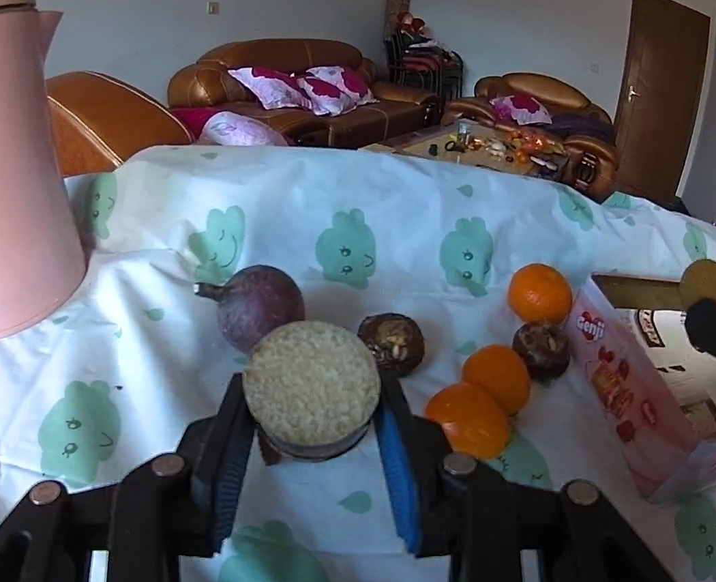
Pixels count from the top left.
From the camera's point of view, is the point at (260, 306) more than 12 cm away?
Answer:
Yep
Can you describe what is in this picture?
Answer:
A black gripper holds a round object with a pale, speckled top over a table with a white cloth, orange fruits, a purple round item and a pink box, with a living room behind.
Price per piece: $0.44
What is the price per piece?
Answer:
The price per piece is $0.44.
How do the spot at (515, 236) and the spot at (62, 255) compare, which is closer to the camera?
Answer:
The spot at (62, 255)
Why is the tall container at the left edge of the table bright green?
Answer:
The tall container at the left edge is not green; it is pink.
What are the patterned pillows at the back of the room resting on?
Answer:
The patterned pillows are resting on brown leather sofas.
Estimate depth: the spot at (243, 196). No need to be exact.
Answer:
29 cm
